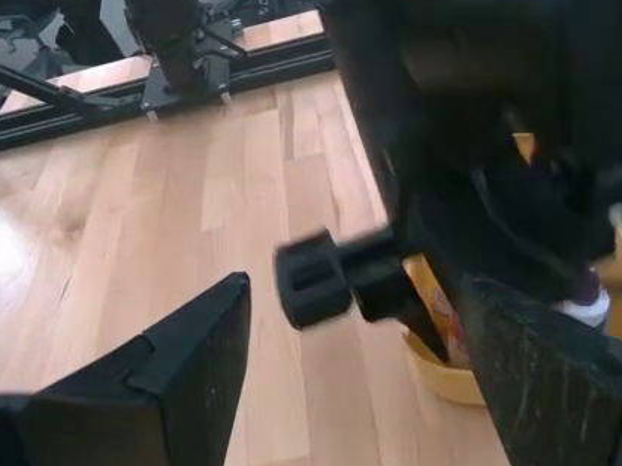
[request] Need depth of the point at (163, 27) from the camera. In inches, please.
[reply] 22.8
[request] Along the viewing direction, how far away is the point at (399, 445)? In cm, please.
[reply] 33.5
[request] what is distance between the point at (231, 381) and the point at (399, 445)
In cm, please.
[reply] 28.1
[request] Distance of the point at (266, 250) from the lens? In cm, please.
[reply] 47.7
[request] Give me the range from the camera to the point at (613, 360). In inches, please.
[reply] 2.7
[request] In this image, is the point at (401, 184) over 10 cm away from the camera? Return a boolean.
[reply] True
